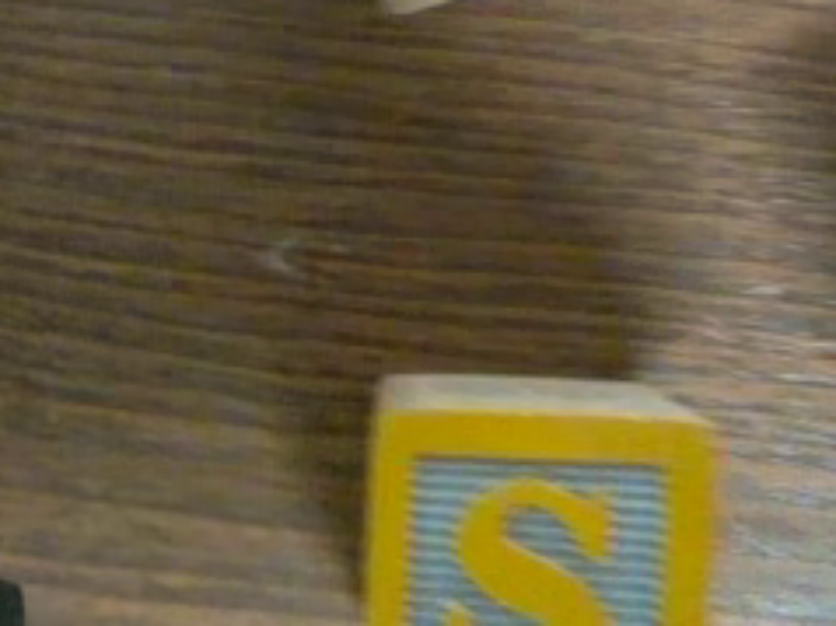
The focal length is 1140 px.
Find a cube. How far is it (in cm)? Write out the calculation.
Position in the image: (540, 473)
Edge pixels: (372, 560), (704, 572)
Span in pixels = √((704 - 372)² + (572 - 560)²) = 332 px
Real span ≈ 2.9 cm
Depth = focal length · real span / span in pixels = 1140 · 2.9 / 332 = 10.0 cm
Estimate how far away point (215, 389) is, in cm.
13.0
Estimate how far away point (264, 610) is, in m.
0.128
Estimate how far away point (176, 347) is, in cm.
13.1
